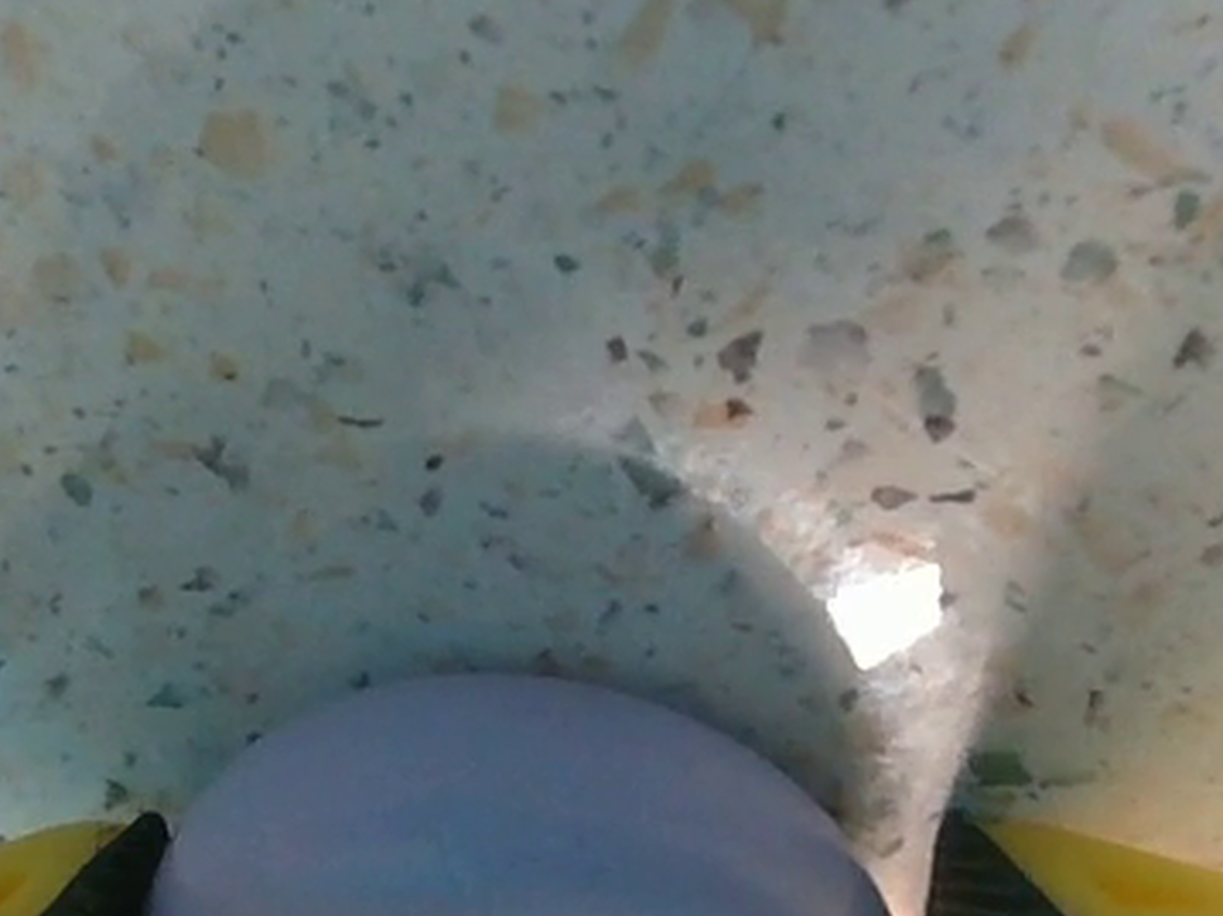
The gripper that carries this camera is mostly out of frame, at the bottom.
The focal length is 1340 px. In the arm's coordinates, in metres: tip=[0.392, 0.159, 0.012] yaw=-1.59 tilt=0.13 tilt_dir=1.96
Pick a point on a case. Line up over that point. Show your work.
Case: at (514, 876)
Going straight down, the gripper lands at: (554, 890)
Gap right in the picture ~ 0.000 m
Gap up in the picture ~ 0.015 m
Picture right, in the arm's axes = (cos(yaw), sin(yaw)) = (cos(-1.59), sin(-1.59)) = (-0.019, -1.000)
Picture up, in the arm's axes = (-sin(yaw), cos(yaw)) = (1.000, -0.019)
Move = gap right * picture right + gap up * picture up = 0.000 * (-0.019, -1.000) + 0.015 * (1.000, -0.019) = (0.015, 0.000) m
New position = tip + move = (0.392, 0.159) + (0.015, 0.000) = (0.407, 0.159) m
Length of the move = sqrt(0.015**2 + 0.000**2) = 0.015 m
Already lined up (within 0.02 m)? 0.015 < 0.02, so yes
